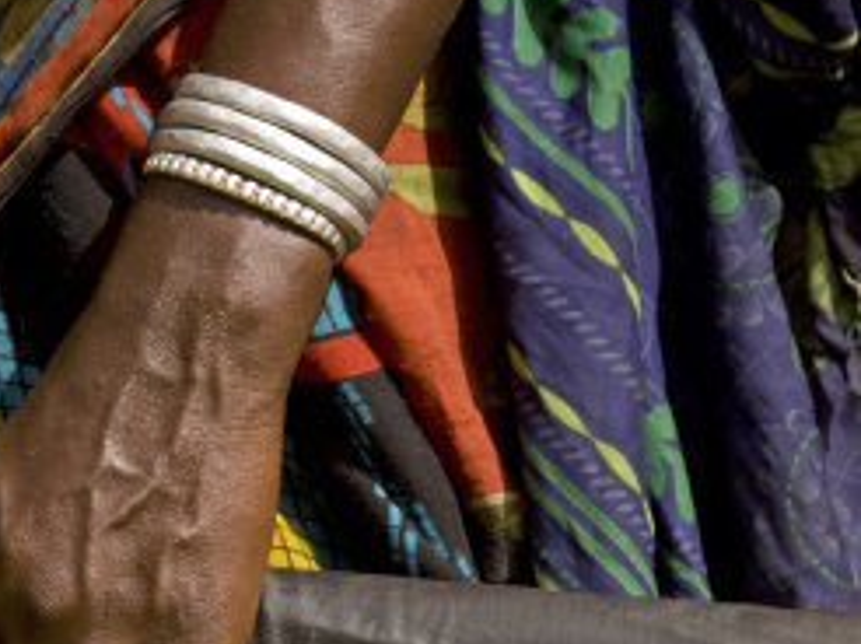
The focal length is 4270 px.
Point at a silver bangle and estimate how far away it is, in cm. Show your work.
Location: (292, 120)
Edges: (190, 71), (390, 169)
Apparent span = √((390 - 190)² + (169 - 71)²) = 223 px
Actual span ≈ 5.8 cm
Distance from the camera = focal length × actual span / apparent span = 4270 × 5.8 / 223 = 111.1 cm
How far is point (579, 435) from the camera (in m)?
1.16
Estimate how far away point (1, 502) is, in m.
1.12
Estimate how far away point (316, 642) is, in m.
1.13
